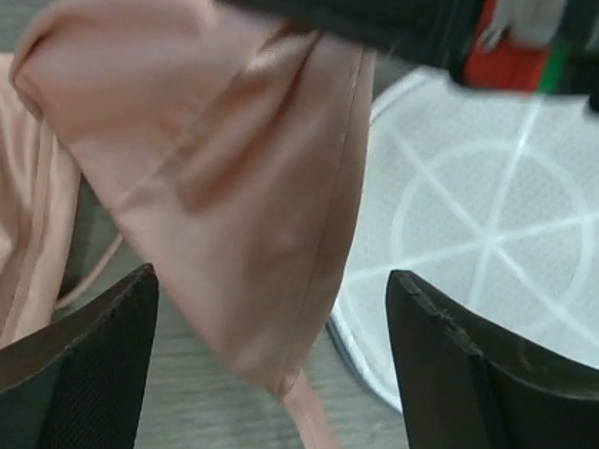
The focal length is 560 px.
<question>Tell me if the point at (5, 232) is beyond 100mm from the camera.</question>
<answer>yes</answer>
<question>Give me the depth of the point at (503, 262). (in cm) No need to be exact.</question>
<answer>25cm</answer>
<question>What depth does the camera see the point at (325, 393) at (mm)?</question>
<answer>235mm</answer>
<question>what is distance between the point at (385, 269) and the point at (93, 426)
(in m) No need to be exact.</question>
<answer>0.17m</answer>
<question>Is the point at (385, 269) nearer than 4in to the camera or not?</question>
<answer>no</answer>
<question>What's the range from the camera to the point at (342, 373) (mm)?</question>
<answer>238mm</answer>
